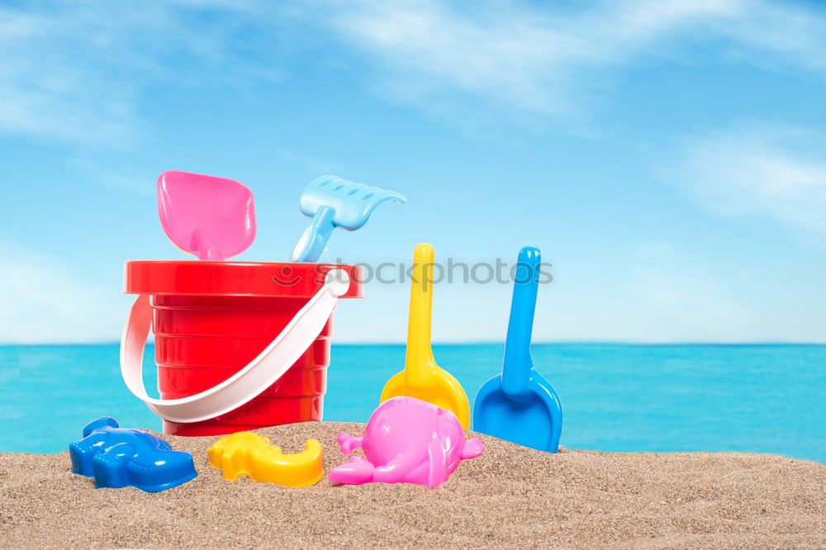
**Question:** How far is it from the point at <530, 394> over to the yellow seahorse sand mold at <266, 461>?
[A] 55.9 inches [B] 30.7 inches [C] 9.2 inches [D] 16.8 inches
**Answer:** C

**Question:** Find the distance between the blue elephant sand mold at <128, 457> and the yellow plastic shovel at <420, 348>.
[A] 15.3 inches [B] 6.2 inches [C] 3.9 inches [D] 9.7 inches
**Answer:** D

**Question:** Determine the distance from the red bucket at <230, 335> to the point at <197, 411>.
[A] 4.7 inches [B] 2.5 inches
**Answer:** B

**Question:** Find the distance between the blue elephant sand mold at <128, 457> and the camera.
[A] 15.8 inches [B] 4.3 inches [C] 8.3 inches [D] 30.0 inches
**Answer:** D

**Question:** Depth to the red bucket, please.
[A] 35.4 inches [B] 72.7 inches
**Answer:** A

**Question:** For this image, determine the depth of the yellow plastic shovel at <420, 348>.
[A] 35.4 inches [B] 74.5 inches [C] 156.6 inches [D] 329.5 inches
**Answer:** A

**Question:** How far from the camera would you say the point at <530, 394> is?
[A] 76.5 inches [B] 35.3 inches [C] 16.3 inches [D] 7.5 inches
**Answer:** B

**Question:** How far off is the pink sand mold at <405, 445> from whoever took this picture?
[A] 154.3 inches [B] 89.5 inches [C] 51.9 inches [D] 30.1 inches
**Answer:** D

